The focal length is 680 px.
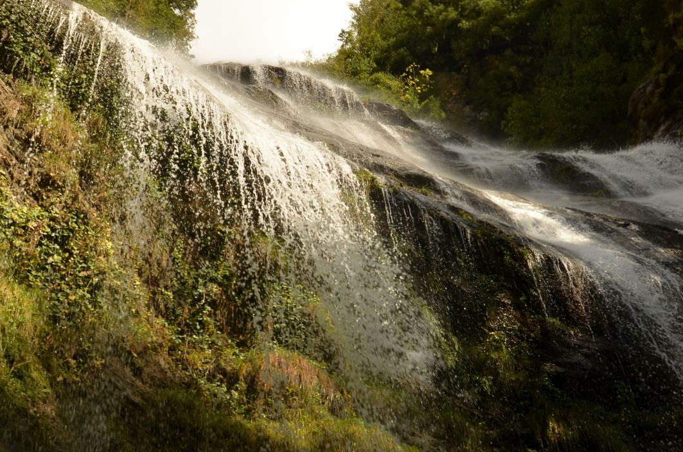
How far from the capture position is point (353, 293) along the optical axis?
24.9 ft

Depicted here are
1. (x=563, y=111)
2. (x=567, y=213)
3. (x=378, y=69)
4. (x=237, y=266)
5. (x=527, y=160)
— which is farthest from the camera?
(x=378, y=69)

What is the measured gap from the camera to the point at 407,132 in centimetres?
1743

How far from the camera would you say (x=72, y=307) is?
6.23 meters

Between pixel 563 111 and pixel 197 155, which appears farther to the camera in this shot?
pixel 563 111

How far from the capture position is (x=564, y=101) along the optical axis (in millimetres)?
21685

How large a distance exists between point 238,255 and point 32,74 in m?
2.92

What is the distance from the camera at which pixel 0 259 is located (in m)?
6.08

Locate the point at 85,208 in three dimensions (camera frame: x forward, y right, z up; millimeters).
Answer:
(6961, -2472, 180)

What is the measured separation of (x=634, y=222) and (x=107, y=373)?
794 centimetres

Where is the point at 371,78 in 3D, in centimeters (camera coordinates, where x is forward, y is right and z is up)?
(3069, 138, 670)

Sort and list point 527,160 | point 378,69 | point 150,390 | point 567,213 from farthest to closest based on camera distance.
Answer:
point 378,69
point 527,160
point 567,213
point 150,390

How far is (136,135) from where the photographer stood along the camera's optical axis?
25.3 feet

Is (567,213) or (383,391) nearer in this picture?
(383,391)

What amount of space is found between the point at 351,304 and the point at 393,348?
0.66m

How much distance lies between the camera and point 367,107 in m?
18.0

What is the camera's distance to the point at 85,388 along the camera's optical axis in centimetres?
583

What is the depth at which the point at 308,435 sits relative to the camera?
6.27 m

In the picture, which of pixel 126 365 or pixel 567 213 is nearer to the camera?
pixel 126 365

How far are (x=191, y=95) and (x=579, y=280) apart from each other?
517 centimetres

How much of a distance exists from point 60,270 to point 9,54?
104 inches

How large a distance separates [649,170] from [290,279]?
419 inches

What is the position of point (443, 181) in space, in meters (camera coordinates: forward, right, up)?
(10.09, 1.53, 0.67)
